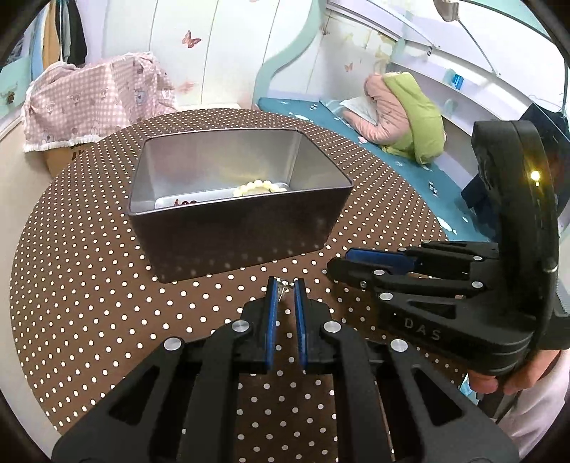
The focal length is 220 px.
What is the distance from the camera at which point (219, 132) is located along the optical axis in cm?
16.7

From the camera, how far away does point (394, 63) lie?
133.4 cm

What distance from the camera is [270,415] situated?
3.72 inches

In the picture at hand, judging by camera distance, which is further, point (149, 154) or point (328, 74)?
point (328, 74)

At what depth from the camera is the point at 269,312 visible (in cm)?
8.9

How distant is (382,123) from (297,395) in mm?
1400

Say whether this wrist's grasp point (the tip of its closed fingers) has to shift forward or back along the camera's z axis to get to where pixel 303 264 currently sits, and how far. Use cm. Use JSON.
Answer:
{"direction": "forward", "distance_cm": 4.7}

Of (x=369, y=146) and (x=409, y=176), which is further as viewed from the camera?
(x=369, y=146)

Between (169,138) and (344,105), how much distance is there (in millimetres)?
1512

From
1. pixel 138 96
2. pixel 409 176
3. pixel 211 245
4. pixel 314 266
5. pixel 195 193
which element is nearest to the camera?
pixel 211 245

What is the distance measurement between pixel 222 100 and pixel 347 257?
5.188 ft

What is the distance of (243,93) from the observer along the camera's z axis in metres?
1.351

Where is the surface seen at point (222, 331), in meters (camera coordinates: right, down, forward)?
(-0.024, 0.038, 0.075)

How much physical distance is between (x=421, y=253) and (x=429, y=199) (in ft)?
3.333

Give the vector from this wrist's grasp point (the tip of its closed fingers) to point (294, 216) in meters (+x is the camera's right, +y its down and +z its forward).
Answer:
(0.006, -0.044, 0.011)

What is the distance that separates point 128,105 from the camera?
2.191ft

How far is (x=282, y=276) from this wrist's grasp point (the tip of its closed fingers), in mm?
35

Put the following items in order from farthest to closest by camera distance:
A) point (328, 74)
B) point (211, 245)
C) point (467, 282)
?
point (328, 74) > point (211, 245) > point (467, 282)

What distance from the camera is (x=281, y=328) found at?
137 millimetres

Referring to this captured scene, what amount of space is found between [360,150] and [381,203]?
0.516 feet

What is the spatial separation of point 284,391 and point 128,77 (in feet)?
3.830

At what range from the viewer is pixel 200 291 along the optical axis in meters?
0.142

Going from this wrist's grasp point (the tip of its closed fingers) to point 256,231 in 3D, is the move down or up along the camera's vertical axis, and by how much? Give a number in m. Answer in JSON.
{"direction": "up", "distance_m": 0.034}

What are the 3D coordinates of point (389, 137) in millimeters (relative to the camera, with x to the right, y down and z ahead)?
(622, -557, 1128)

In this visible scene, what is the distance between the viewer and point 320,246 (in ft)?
0.615

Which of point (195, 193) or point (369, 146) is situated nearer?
point (195, 193)

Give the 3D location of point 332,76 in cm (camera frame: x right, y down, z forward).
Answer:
(37.8, -125.0, 142.6)
